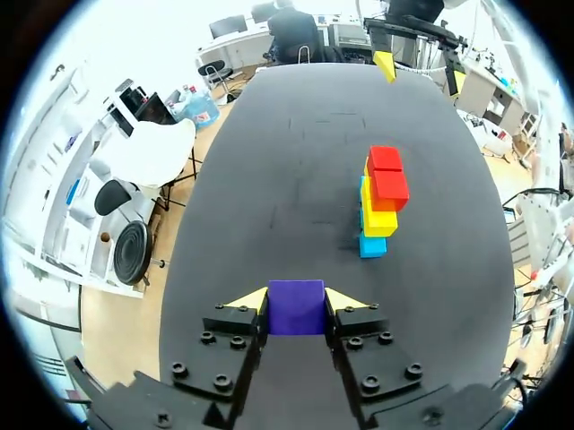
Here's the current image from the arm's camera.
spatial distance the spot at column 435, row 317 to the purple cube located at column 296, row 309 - 24.2 cm.
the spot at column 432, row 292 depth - 20.8 cm.
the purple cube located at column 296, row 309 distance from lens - 9.7 cm.
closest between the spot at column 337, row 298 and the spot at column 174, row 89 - The spot at column 337, row 298.
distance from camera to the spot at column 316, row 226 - 27.8 cm.
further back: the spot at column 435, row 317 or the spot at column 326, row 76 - The spot at column 326, row 76.
